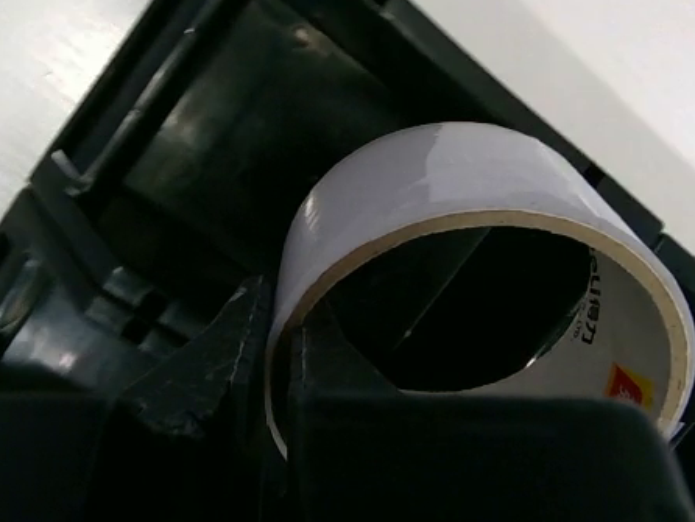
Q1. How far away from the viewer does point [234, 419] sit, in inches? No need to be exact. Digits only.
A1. 3

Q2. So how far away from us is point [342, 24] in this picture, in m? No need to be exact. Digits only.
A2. 0.22

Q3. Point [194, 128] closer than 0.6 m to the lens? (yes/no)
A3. yes

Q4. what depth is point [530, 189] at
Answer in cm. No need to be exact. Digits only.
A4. 12

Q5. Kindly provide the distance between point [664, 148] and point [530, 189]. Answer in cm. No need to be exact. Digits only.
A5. 21

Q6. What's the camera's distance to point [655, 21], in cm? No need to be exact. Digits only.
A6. 28

